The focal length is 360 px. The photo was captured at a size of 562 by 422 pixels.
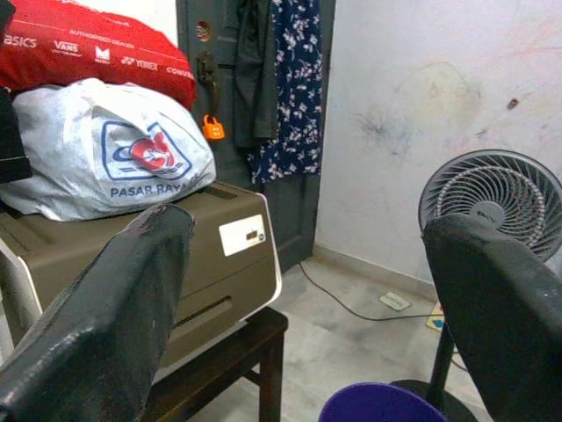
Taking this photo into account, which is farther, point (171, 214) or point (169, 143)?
point (169, 143)

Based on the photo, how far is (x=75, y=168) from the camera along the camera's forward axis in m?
0.520

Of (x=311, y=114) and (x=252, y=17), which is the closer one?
(x=252, y=17)

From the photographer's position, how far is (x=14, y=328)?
458 mm

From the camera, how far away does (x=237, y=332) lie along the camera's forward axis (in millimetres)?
726

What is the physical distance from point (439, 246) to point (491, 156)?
73.6 centimetres

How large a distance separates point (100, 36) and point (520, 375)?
27.99 inches

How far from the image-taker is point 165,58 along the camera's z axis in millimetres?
681

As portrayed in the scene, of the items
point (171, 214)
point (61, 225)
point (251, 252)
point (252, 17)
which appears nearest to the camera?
point (171, 214)

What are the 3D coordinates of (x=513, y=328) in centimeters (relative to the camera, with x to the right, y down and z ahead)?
(4.2, 2.2, 6.5)

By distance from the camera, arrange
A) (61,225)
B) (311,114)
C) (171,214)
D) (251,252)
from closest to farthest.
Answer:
(171,214), (61,225), (251,252), (311,114)

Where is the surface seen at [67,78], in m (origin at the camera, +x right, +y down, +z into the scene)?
(-0.359, -0.214, 0.595)

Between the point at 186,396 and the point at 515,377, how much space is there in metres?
0.620

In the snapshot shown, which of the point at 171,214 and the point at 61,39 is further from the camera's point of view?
the point at 61,39

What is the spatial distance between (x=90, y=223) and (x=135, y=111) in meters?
0.190

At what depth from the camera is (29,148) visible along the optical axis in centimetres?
53.1

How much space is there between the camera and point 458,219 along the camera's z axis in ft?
0.297

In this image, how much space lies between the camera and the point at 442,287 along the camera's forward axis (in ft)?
0.307

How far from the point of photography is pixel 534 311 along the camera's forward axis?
60 mm

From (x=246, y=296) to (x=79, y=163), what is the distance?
335 millimetres

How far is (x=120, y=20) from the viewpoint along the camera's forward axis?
25.56 inches

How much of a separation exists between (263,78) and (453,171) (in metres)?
0.685

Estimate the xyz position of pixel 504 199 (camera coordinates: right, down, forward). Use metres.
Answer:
(0.439, -0.016, 0.706)
